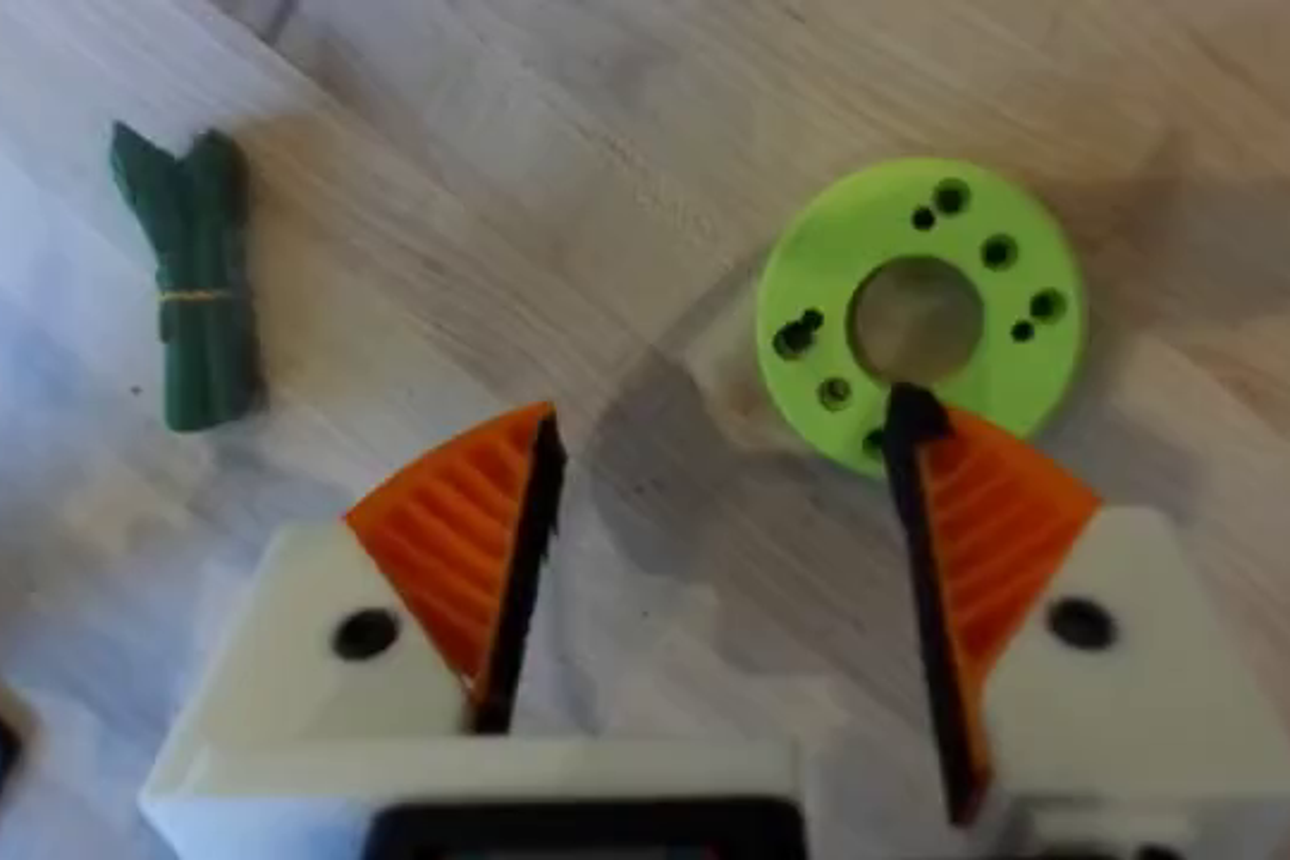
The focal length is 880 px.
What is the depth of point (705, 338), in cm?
27.2
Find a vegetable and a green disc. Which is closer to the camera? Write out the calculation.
Vegetable: at (187, 278), depth ≈ 28.0 cm
Green disc: at (815, 261), depth ≈ 24.4 cm
Comparison: 24.4 < 28.0
Closer: green disc
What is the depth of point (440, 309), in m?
0.29
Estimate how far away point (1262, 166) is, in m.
0.24
